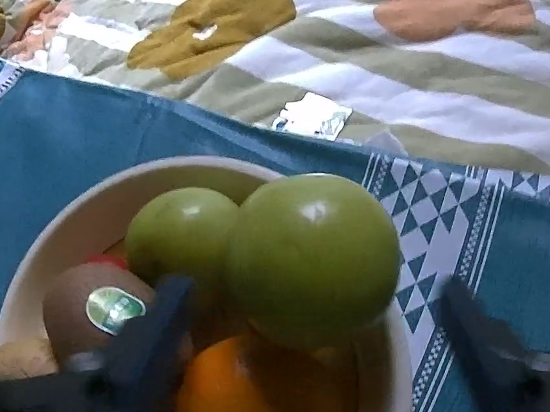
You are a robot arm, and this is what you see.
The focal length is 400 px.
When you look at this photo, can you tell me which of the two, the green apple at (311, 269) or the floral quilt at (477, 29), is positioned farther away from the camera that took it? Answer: The floral quilt.
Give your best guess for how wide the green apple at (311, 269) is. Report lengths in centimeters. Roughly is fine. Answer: 4 centimeters.
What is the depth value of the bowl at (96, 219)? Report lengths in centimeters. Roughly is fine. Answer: 19 centimeters.
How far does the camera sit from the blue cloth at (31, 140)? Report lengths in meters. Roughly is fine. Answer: 0.27 meters.
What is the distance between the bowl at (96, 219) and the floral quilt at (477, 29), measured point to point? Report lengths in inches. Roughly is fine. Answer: 21 inches.
